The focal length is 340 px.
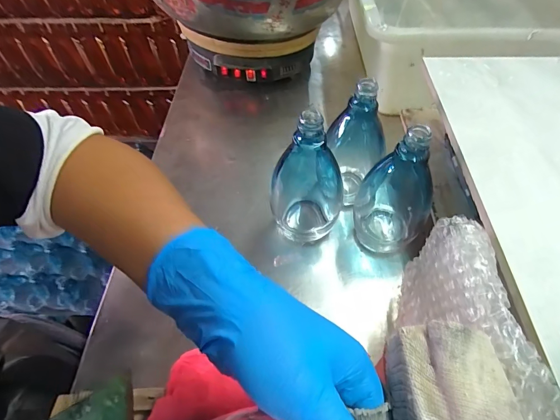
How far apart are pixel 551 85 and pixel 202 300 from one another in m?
0.400

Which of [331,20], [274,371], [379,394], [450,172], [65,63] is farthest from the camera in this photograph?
[65,63]

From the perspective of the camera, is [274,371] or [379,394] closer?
[274,371]

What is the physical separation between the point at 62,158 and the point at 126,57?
107.3cm

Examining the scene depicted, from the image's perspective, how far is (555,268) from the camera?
208 millimetres

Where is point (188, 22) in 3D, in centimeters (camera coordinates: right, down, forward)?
(-12.3, -26.0, 49.3)

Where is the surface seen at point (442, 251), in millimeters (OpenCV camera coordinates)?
(112, 29, 226)

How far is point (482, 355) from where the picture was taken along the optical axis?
159 millimetres

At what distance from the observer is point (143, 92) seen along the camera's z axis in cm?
124.3

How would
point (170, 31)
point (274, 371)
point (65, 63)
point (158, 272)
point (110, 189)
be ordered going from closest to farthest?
1. point (274, 371)
2. point (158, 272)
3. point (110, 189)
4. point (170, 31)
5. point (65, 63)

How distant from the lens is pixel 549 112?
302 mm

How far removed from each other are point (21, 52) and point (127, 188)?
1.349 metres

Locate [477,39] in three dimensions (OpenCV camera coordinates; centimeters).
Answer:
(25.3, -21.7, 41.1)

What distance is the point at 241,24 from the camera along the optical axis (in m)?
0.458

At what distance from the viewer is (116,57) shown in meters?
1.188

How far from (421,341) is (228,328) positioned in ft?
0.324

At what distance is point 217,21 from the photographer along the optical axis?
46.5cm

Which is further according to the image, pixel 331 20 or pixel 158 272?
pixel 331 20

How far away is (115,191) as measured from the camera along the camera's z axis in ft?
0.793

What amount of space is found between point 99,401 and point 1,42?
1.485m

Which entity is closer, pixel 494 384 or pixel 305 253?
pixel 494 384

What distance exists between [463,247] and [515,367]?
0.245 ft

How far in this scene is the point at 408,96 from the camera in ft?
1.661
